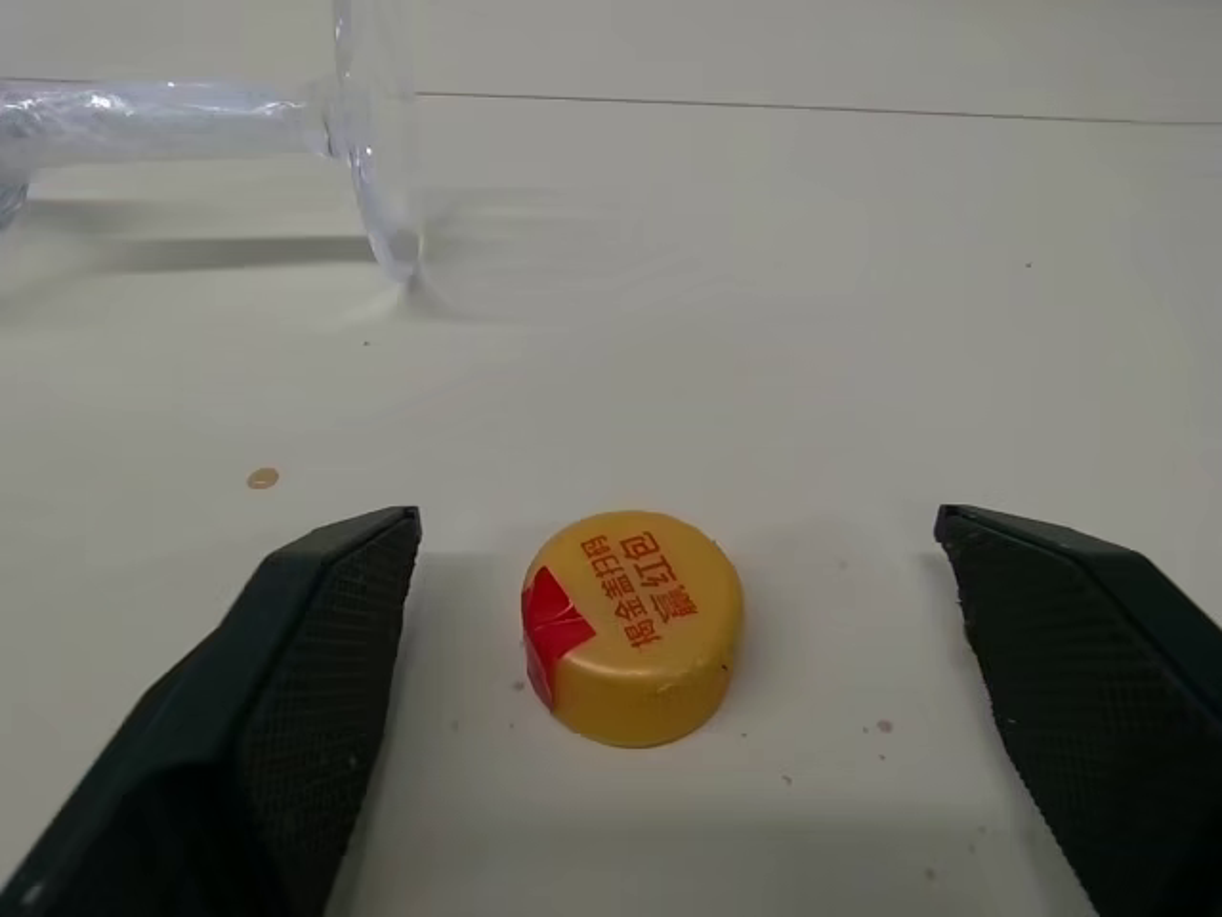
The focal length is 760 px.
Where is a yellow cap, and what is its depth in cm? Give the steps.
Position in the image: (631, 597)
Endpoints: (632, 512), (632, 746)
Apparent size = 746 − 512 = 234 px
Real size ≈ 3.0 cm
Distance = focal length × real size ÷ apparent size = 760 × 3.0 ÷ 234 = 9.7 cm
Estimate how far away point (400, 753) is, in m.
0.09
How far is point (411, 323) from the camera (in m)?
0.16
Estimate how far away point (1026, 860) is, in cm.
8.6
